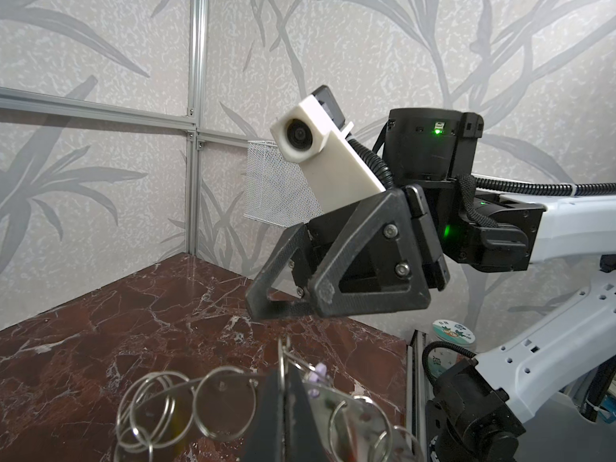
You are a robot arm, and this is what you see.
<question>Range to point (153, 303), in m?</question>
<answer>About 0.595m</answer>
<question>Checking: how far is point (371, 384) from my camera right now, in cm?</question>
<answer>About 52.1cm</answer>
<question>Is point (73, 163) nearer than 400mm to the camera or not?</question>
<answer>No</answer>
